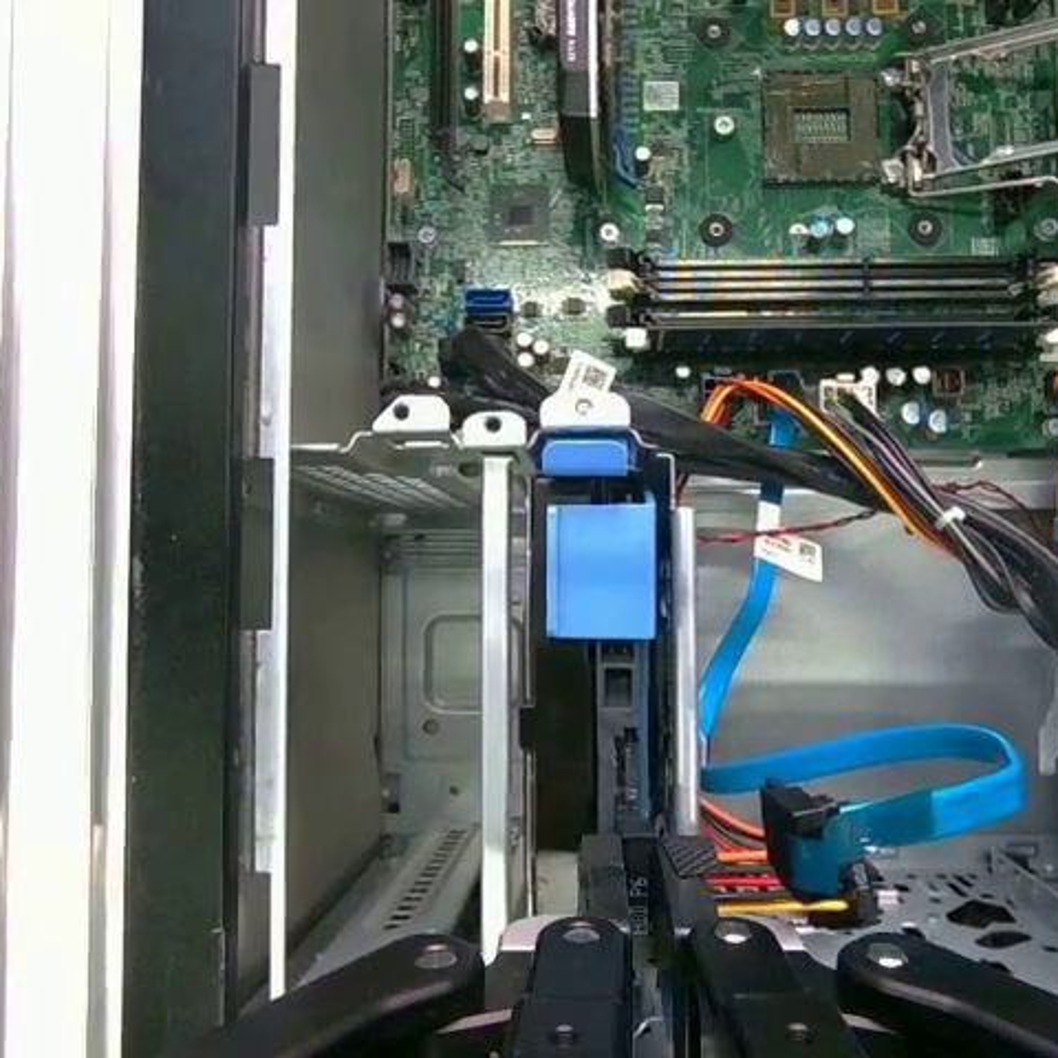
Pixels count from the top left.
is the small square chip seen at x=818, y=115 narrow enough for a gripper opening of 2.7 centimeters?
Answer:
no
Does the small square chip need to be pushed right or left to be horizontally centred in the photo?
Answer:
left
